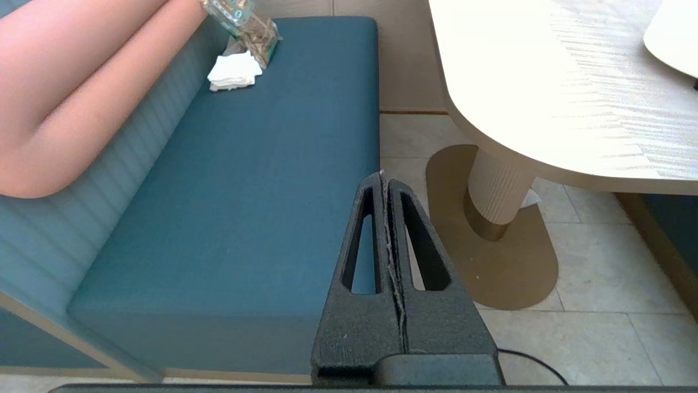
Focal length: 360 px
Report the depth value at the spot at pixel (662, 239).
115.8 cm
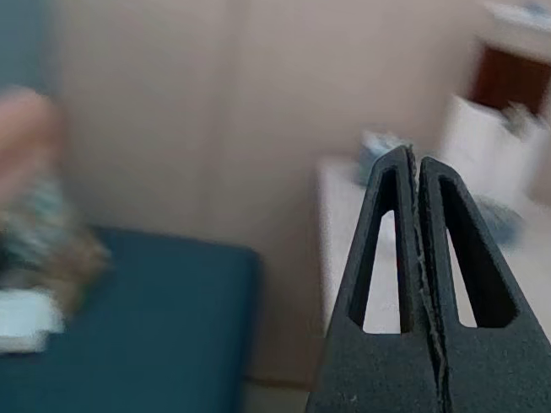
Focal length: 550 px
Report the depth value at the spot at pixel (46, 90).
129.5 cm
